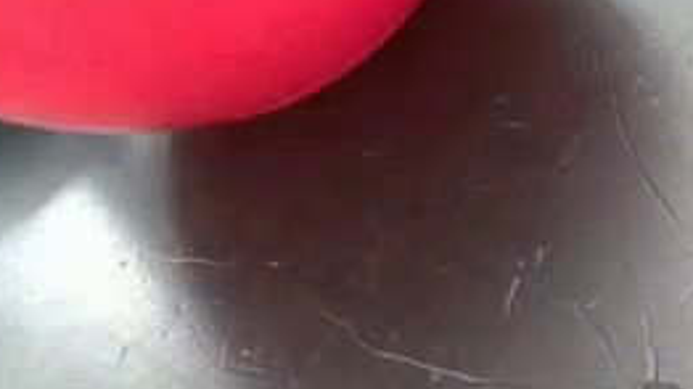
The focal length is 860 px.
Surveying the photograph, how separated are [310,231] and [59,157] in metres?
0.135

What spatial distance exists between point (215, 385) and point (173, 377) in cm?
1.6

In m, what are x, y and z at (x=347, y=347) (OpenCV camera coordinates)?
(0.001, 0.037, 0.209)

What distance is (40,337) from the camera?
276mm

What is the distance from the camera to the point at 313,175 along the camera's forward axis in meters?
0.257

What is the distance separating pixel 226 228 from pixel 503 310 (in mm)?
101

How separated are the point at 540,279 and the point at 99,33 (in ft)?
0.377

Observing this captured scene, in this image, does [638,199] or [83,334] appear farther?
[83,334]

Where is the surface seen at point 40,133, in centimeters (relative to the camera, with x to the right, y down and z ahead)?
(-11.1, -2.1, 35.7)

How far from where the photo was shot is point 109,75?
22.6 centimetres

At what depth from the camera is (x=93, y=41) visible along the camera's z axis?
21.7 centimetres

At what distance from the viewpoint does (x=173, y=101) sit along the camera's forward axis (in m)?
0.239

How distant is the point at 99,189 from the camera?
0.314 metres

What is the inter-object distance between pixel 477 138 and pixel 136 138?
13.8 centimetres

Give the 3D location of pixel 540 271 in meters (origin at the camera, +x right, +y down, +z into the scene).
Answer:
(0.045, 0.017, 0.192)

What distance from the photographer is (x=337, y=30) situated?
0.238 m

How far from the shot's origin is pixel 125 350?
254 mm

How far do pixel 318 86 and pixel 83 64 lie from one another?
2.63 inches

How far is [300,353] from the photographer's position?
21.6cm
